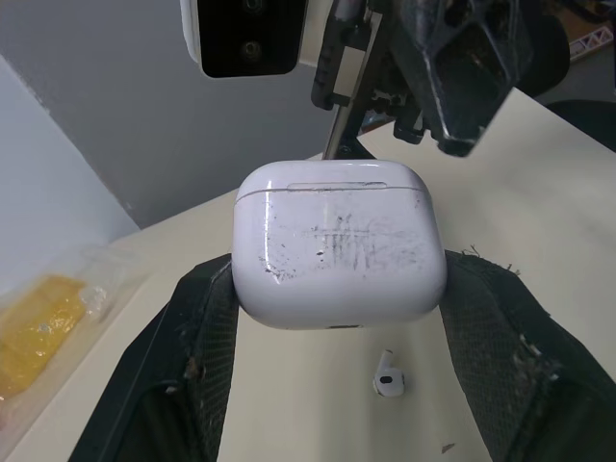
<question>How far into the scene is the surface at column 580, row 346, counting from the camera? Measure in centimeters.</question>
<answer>6.2 cm</answer>
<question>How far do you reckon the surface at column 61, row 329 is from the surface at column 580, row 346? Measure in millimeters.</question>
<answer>552 mm</answer>
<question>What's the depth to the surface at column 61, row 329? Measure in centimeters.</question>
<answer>47.3 cm</answer>
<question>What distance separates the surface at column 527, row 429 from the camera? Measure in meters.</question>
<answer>0.062 m</answer>
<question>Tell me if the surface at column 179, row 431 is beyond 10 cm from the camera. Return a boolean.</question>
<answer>False</answer>
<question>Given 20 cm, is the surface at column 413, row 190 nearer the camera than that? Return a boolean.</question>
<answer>True</answer>
